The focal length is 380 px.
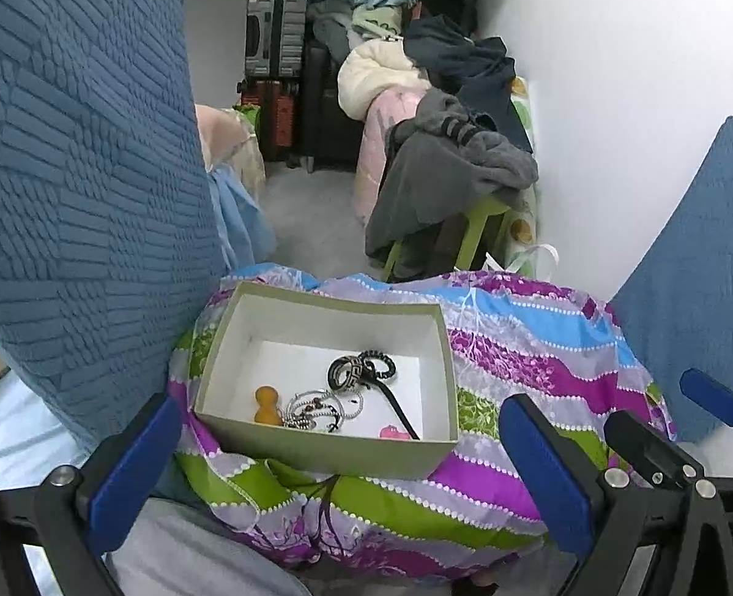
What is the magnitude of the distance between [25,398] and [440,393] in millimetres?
414

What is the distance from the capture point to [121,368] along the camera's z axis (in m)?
0.253

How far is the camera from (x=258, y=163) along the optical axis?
0.872m

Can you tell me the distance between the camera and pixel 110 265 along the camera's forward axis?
239 mm

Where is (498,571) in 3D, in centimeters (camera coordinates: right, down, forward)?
(30.3, 60.2, 63.2)

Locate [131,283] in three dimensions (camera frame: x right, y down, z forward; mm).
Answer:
(-198, -11, 273)

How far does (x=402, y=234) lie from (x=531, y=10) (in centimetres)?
94.3

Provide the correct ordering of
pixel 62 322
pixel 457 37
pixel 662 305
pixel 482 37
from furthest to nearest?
pixel 482 37, pixel 457 37, pixel 662 305, pixel 62 322

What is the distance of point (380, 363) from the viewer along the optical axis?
50.3 centimetres

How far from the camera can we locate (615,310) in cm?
64.2

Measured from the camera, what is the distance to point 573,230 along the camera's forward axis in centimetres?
89.1

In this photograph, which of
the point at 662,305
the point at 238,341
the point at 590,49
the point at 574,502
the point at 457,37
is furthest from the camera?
the point at 457,37

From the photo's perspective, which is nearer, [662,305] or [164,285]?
[164,285]

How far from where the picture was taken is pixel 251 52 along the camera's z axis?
131.4 cm

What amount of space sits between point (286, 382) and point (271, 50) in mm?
1484

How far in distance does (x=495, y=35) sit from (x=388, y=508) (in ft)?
5.301

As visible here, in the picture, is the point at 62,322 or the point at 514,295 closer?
the point at 62,322

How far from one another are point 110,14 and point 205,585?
44.1 centimetres

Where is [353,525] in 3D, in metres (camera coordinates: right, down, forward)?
(-0.010, 0.242, 0.347)

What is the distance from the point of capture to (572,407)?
483mm

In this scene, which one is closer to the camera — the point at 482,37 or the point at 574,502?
the point at 574,502

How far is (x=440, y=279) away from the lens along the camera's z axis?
0.761 meters

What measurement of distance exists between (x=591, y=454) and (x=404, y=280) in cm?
85.5
